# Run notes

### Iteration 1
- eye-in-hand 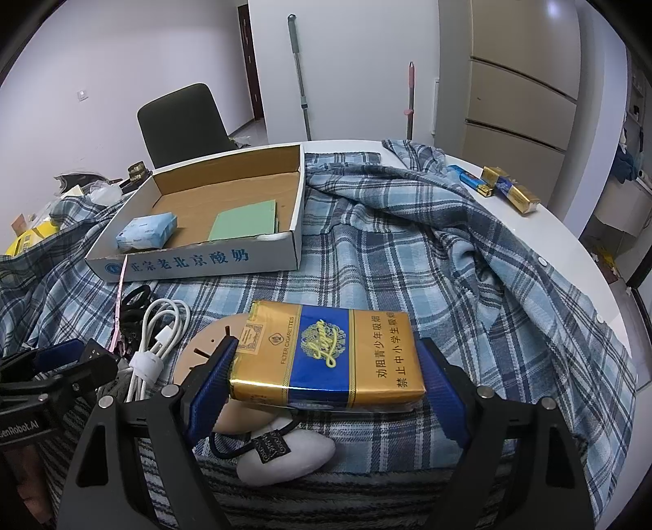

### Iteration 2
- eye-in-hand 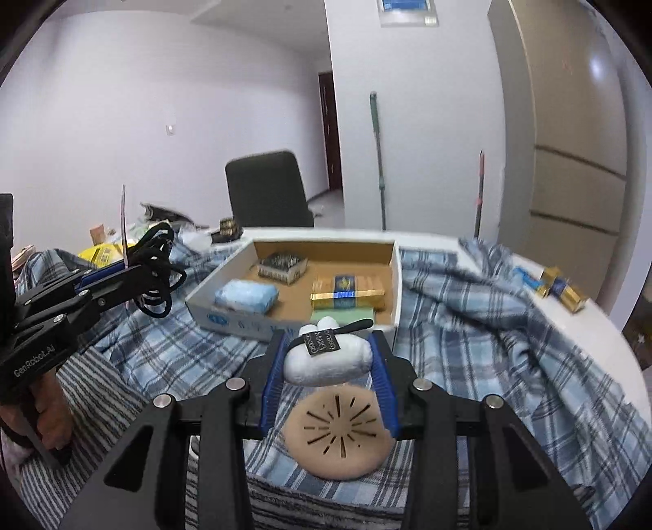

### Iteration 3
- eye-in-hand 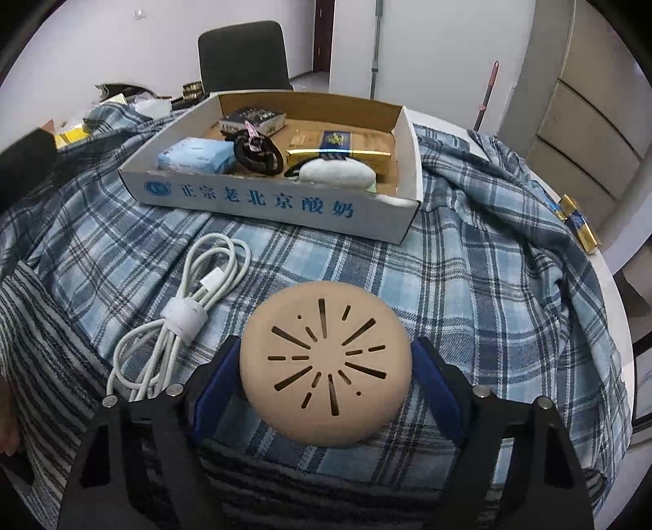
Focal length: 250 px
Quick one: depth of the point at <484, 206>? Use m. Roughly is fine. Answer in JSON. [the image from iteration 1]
{"result_m": 0.26}
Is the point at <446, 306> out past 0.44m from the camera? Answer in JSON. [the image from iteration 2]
{"result": false}
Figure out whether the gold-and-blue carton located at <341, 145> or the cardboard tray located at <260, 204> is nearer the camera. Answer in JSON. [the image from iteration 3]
{"result": "cardboard tray"}
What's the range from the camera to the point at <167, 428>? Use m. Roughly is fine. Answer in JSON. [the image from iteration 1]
{"result_m": 0.05}
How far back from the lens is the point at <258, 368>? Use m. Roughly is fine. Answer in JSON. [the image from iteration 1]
{"result_m": 0.10}
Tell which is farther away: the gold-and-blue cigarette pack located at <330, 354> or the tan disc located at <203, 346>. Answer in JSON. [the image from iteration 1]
{"result": "tan disc"}
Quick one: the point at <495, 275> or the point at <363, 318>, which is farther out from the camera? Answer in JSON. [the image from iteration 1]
{"result": "point at <495, 275>"}
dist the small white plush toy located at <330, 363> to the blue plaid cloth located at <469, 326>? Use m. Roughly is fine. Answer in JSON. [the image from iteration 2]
{"result_m": 0.22}
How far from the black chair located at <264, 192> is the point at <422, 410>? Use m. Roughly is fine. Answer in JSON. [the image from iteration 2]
{"result_m": 1.19}
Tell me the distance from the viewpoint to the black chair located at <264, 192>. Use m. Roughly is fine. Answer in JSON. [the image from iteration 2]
{"result_m": 1.14}
